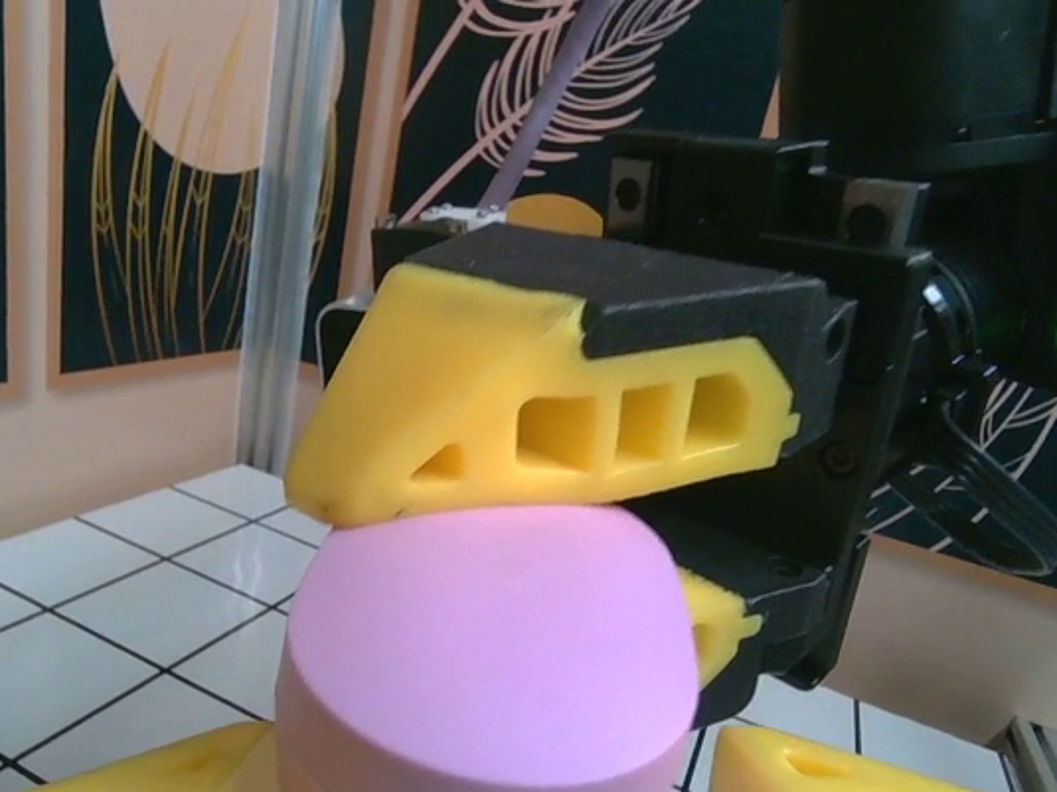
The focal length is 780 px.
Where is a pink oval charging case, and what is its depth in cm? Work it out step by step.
Pixel: (488, 676)
Opposite edges: (277, 724), (690, 724)
Size in pixels = 690 − 277 = 413 px
True size ≈ 3.6 cm
Depth = focal length × true size ÷ size in pixels = 780 × 3.6 ÷ 413 = 6.8 cm
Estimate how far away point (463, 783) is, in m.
0.059
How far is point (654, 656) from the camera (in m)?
0.073
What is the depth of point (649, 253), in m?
0.112
